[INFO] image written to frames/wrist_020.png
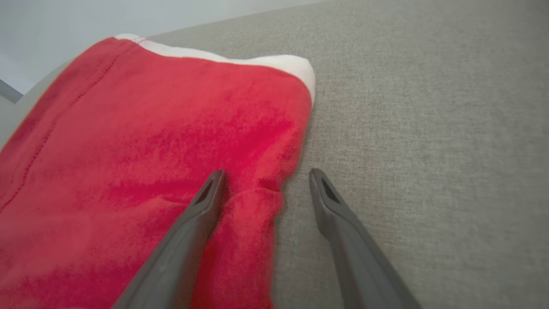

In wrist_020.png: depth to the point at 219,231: 91 millimetres.
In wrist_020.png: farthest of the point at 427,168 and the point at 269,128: The point at 269,128.
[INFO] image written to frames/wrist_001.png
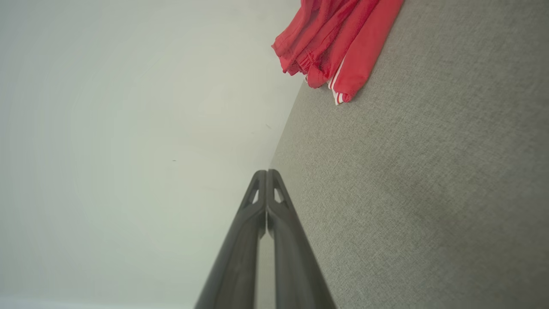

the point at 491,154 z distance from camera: 114 millimetres.
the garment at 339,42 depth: 244 millimetres.
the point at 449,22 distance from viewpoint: 155 millimetres.
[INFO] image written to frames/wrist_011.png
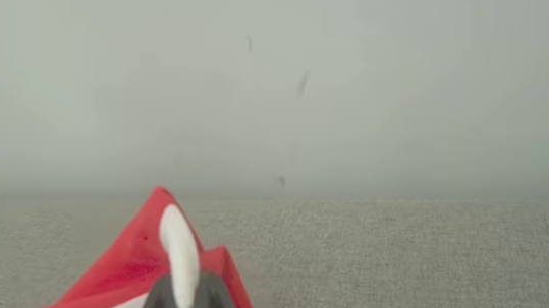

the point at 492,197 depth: 424 millimetres.
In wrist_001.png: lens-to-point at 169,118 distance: 581 millimetres.
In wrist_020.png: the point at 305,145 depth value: 114 millimetres.
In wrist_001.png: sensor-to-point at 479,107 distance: 125 millimetres.
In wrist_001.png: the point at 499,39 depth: 122 millimetres.
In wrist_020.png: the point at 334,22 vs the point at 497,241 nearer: The point at 497,241.
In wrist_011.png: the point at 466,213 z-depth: 253 millimetres.
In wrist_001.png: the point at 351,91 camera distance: 230 millimetres.
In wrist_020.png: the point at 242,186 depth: 103 millimetres.
